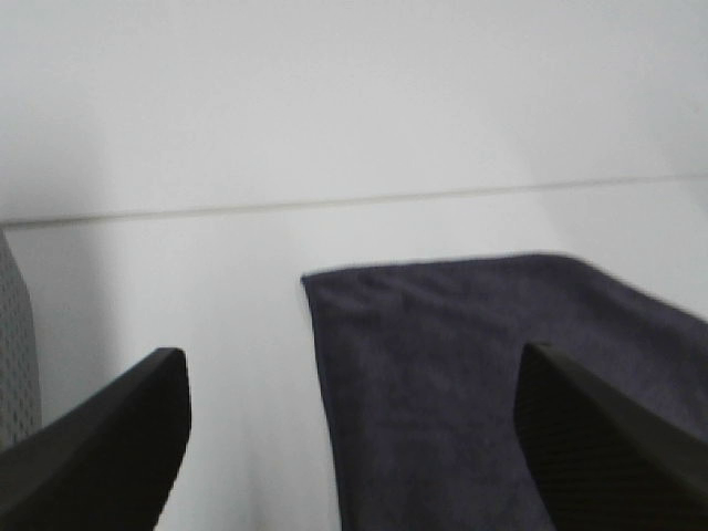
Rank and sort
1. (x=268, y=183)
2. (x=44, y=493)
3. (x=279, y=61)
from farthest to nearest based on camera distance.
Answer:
(x=279, y=61), (x=268, y=183), (x=44, y=493)

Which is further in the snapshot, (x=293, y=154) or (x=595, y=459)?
(x=293, y=154)

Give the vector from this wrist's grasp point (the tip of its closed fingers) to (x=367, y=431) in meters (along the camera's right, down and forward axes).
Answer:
(0.010, 0.086, 0.219)

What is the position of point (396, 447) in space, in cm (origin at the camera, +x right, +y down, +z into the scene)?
(2.7, 12.7, 33.7)

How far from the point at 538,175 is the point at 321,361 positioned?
285mm

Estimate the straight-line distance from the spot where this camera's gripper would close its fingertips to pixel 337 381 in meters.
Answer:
0.245

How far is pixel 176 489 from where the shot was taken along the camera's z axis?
1.009 feet

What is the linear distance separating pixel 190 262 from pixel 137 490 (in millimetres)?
317

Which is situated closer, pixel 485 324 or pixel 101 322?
pixel 101 322

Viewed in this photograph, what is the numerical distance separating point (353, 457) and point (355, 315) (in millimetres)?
97

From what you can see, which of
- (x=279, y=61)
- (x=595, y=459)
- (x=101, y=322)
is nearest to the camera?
(x=595, y=459)

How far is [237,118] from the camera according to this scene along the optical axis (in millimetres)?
502

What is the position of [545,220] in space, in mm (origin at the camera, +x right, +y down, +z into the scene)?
(170, -18, 481)

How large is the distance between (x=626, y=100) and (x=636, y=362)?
1.123 feet

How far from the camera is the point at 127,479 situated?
0.090 meters

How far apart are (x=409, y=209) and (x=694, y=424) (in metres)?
0.255

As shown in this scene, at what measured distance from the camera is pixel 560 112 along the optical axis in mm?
584

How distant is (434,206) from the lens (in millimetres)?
471

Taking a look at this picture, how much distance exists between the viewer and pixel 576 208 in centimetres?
49.6

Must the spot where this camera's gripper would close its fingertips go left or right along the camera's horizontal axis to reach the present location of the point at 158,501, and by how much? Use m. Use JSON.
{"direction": "left", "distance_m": 0.036}

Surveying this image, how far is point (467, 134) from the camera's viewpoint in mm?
539

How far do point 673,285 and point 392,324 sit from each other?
0.807 ft

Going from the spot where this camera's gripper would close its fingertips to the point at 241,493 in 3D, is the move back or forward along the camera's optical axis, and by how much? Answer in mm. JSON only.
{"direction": "forward", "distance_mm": 190}

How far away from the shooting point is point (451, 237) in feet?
1.485

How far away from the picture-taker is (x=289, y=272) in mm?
407

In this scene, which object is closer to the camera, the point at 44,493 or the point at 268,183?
the point at 44,493

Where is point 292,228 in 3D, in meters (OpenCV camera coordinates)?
(-0.047, -0.010, 0.433)
